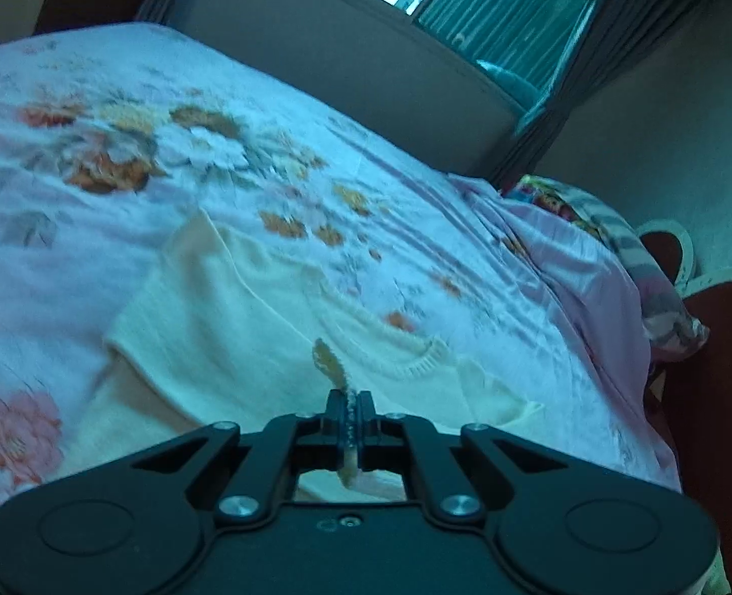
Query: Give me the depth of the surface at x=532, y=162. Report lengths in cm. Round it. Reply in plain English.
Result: The surface at x=532, y=162 has a depth from the camera of 171 cm.
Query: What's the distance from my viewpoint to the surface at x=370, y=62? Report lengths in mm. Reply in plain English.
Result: In this image, the depth of the surface at x=370, y=62 is roughly 1526 mm.
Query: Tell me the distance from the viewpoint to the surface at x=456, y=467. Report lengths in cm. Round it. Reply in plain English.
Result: From the lens, the surface at x=456, y=467 is about 7 cm away.
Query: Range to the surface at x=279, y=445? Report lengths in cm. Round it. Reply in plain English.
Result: The camera sees the surface at x=279, y=445 at a depth of 8 cm.
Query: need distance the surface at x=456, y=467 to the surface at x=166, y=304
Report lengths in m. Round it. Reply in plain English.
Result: The distance from the surface at x=456, y=467 to the surface at x=166, y=304 is 0.23 m.
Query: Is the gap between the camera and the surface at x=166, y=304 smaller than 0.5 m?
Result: yep
